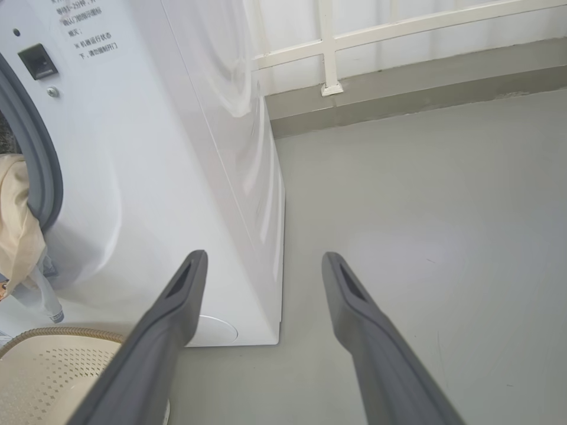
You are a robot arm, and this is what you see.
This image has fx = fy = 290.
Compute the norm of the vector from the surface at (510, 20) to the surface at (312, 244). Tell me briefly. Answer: About 1031 millimetres, straight-line.
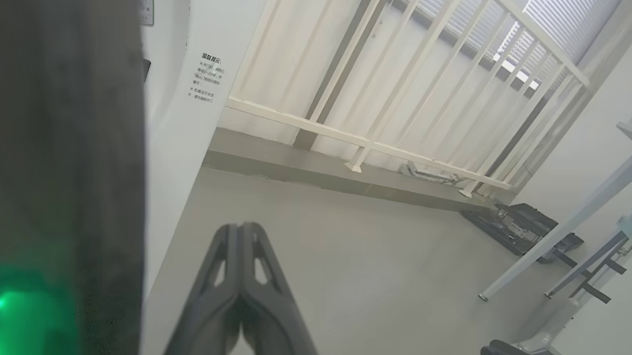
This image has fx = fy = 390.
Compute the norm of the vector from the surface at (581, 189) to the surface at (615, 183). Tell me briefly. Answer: About 1166 millimetres, straight-line.
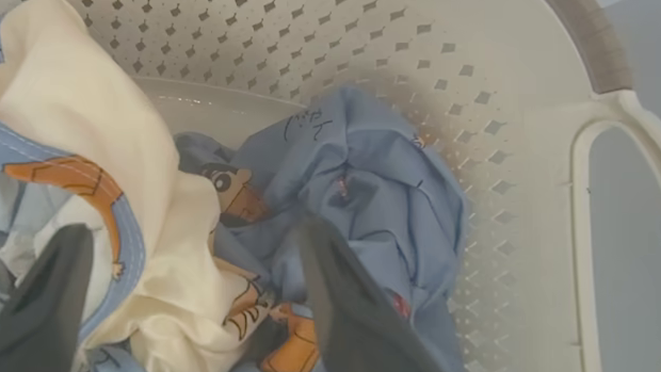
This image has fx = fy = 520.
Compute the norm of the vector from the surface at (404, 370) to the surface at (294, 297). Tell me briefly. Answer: About 133 millimetres, straight-line.
